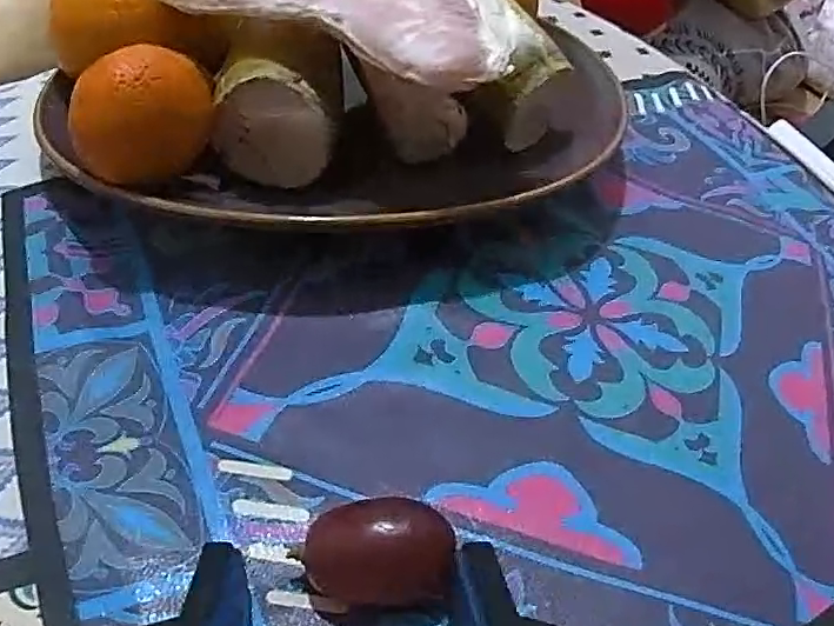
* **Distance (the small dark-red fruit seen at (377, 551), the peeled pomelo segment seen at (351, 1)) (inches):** 4.9
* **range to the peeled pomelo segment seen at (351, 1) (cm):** 15.7
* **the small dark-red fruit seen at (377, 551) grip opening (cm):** 2.6
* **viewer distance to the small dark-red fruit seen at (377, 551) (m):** 0.117
